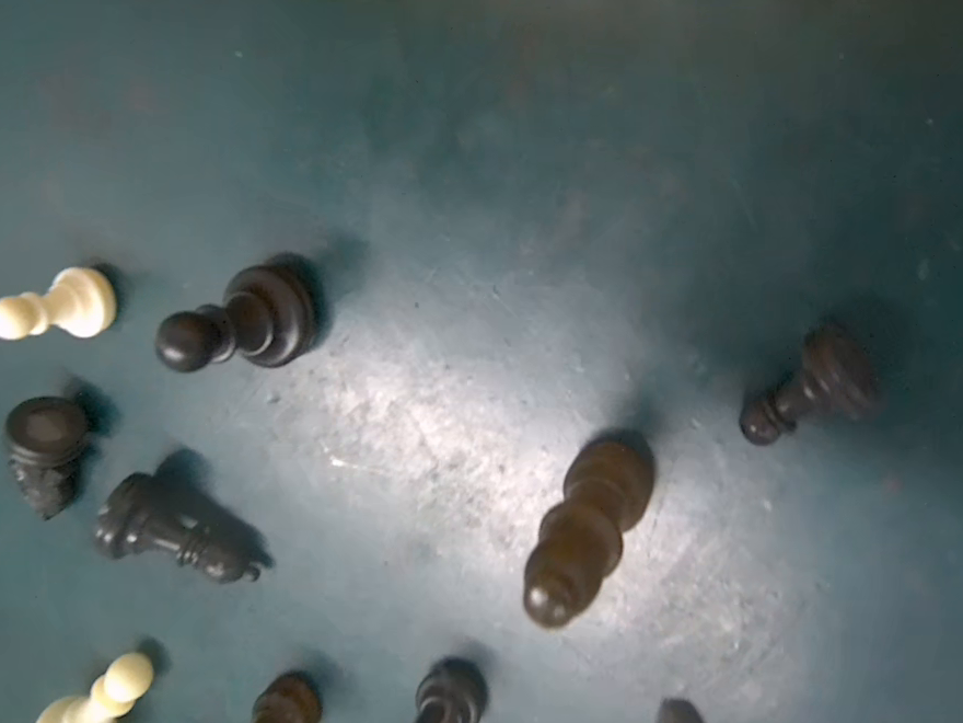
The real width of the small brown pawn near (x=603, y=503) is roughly 14 millimetres.
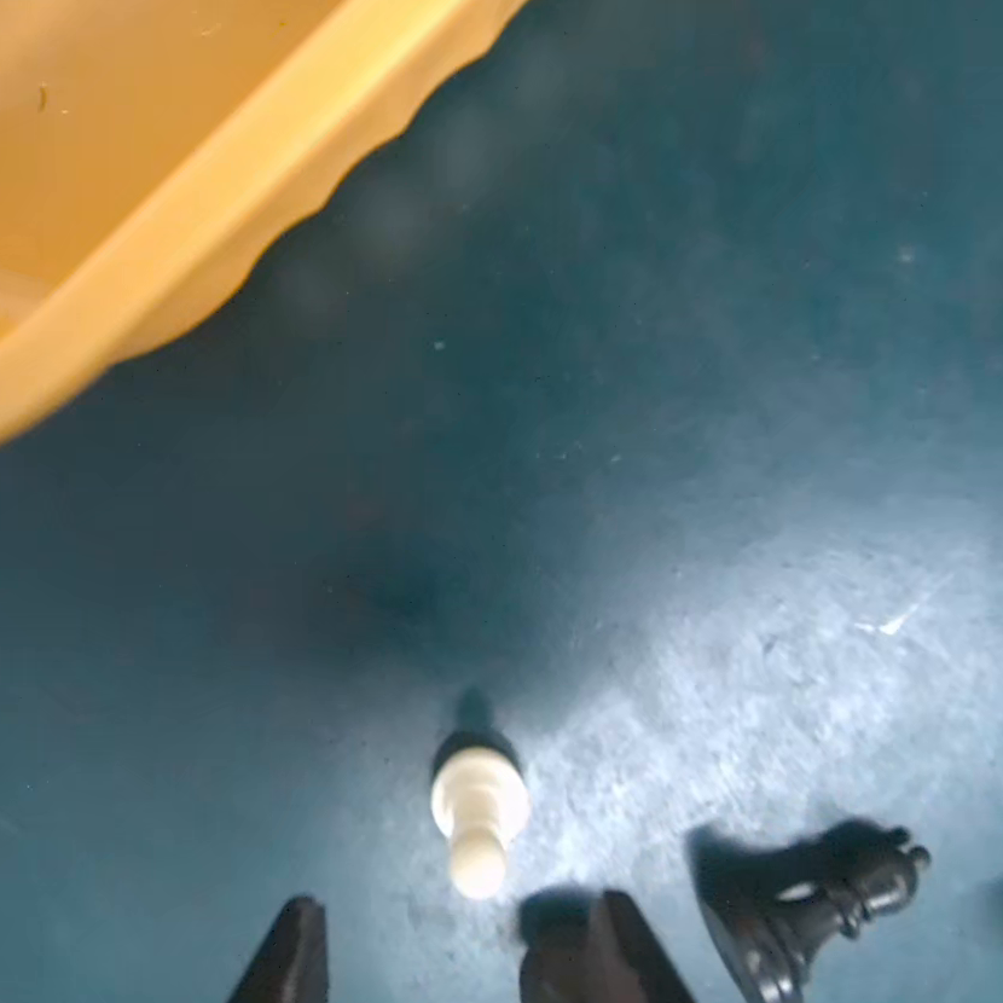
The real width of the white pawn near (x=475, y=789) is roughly 15 millimetres.
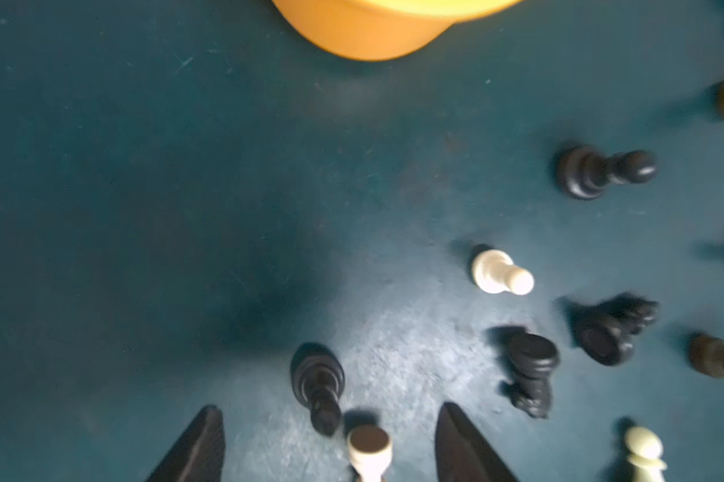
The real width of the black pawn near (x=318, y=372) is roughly 17 millimetres.
